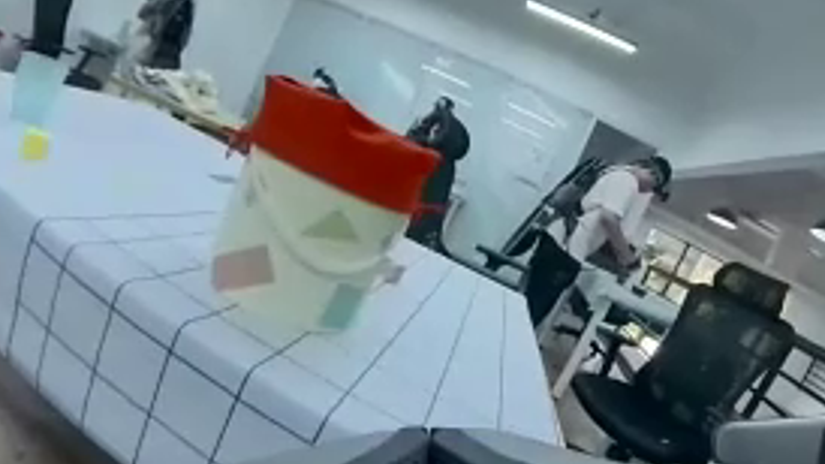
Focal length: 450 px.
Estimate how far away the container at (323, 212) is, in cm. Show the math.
Actual size ≈ 16.2 cm
Opposite edges: (234, 189), (393, 245)
Size in pixels = √((393 − 234)² + (245 − 189)²) = 169 px
Depth = focal length × actual size ÷ size in pixels = 450 × 16.2 ÷ 169 = 43.1 cm
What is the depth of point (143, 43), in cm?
336.3
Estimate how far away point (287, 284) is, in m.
0.401
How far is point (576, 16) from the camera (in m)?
4.361
